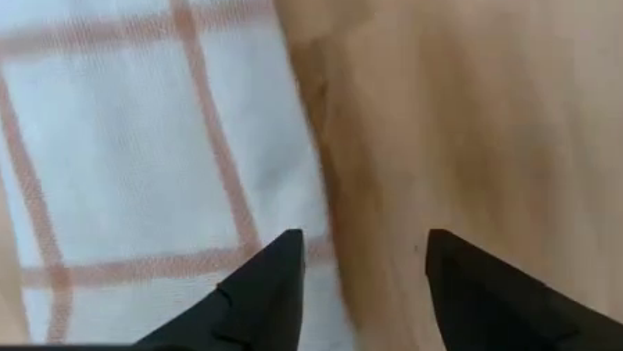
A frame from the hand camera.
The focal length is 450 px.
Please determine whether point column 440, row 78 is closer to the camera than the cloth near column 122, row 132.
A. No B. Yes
B.
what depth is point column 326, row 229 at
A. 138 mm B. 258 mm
A.
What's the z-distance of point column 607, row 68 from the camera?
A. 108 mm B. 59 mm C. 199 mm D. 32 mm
A.
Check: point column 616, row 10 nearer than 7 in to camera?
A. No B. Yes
B.
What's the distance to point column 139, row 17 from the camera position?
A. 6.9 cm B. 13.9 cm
B.
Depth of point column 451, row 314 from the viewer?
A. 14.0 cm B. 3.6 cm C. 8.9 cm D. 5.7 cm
C.
